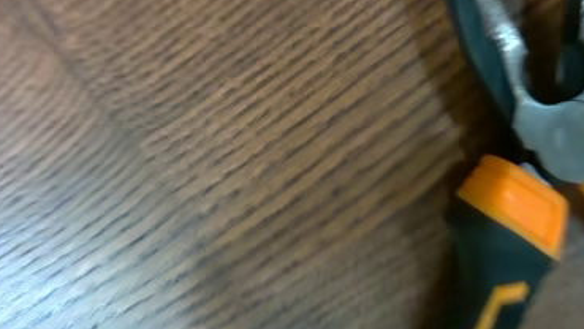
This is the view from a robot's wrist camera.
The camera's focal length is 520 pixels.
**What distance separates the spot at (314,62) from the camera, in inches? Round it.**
Roughly 4 in.

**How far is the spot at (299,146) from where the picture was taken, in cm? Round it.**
Roughly 11 cm.

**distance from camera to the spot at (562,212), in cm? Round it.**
Roughly 9 cm.

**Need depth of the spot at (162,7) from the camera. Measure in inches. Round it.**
Roughly 4 in.

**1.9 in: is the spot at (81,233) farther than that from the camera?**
Yes.

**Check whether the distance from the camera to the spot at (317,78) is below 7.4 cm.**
No.

